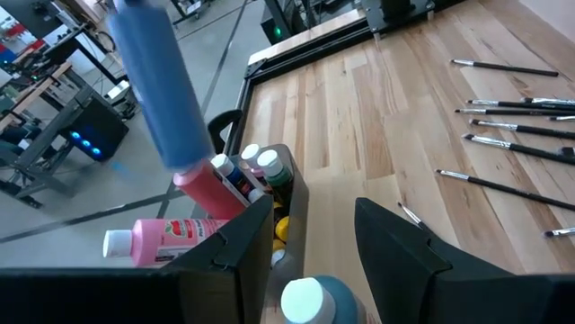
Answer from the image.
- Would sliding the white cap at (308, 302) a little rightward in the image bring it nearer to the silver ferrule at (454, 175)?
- yes
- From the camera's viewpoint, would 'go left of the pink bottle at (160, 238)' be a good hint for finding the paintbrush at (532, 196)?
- no
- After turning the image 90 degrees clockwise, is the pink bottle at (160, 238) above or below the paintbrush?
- above
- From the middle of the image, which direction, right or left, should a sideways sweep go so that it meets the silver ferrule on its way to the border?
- right
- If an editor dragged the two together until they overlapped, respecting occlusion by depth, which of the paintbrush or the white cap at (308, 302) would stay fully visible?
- the white cap
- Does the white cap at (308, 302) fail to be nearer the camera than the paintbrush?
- no
